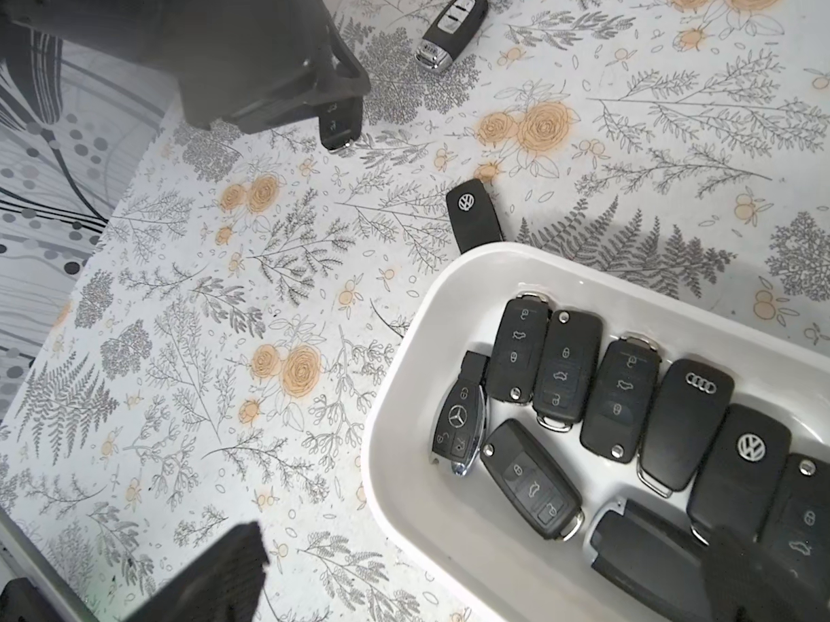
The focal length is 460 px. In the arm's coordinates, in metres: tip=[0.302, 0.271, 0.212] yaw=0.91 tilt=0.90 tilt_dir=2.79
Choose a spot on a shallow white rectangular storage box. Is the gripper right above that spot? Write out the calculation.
Shallow white rectangular storage box: at (523, 580)
Going straight down, the gripper lands at: (600, 511)
Gap right in the picture ≈ -0.045 m
Gap up in the picture ≈ -0.034 m
Picture right, in the arm's axes = (cos(yaw), sin(yaw)) = (cos(0.91), sin(0.91)) = (0.614, 0.790)
Picture up, in the arm's axes = (-sin(yaw), cos(yaw)) = (-0.790, 0.614)
Move = gap right × picture right + gap up × picture up = -0.045 × (0.614, 0.790) + (-0.034) × (-0.790, 0.614) = (-0.001, -0.056) m
New position = tip + move = (0.302, 0.271) + (-0.001, -0.056) = (0.301, 0.215) m
Distance to move = √((-0.001)² + (-0.056)²) = 0.056 m
Lined up (within 0.02 m)? 0.056 ≥ 0.02, so no
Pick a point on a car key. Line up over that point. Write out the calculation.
Car key: at (523, 469)
Going straight down, the gripper lands at: (600, 511)
Gap right in the picture ≈ -0.043 m
Gap up in the picture ≈ 0.021 m
Picture right, in the arm's axes = (cos(yaw), sin(yaw)) = (cos(0.91), sin(0.91)) = (0.614, 0.790)
Picture up, in the arm's axes = (-sin(yaw), cos(yaw)) = (-0.790, 0.614)
Move = gap right × picture right + gap up × picture up = -0.043 × (0.614, 0.790) + 0.021 × (-0.790, 0.614) = (-0.043, -0.021) m
New position = tip + move = (0.302, 0.271) + (-0.043, -0.021) = (0.259, 0.250) m
Distance to move = √((-0.043)² + (-0.021)²) = 0.048 m
Lined up to begin with (within 0.02 m)? 0.048 ≥ 0.02, so no
